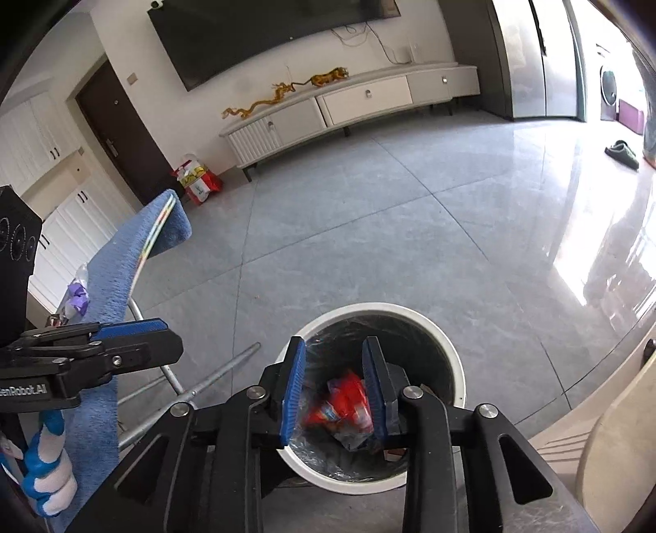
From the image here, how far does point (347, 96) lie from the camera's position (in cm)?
124.4

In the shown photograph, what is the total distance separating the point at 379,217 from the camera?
869mm

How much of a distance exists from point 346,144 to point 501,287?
1.280m

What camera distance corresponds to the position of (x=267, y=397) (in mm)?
78

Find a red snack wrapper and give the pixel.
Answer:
(347, 400)

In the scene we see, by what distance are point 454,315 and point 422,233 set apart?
1.006ft

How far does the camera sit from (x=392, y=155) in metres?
1.158

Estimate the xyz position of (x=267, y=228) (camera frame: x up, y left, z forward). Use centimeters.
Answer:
(22.1, 29.0, 106.7)

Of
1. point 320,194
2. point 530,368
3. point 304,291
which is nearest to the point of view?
point 530,368

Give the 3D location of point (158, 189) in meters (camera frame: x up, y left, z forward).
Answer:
(0.998, 1.939, 2.190)

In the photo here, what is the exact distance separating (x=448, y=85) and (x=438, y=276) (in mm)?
1501

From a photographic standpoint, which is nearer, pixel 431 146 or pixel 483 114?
pixel 431 146

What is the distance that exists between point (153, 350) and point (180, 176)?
1.886 m

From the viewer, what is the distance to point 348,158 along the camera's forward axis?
1279 millimetres

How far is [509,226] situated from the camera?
65.4 cm

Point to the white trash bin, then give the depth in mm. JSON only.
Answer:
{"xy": [445, 349], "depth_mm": 264}

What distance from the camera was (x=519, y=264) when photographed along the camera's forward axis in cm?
56.4

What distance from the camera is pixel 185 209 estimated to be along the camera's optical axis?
69.29 inches

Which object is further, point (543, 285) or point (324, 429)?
point (543, 285)
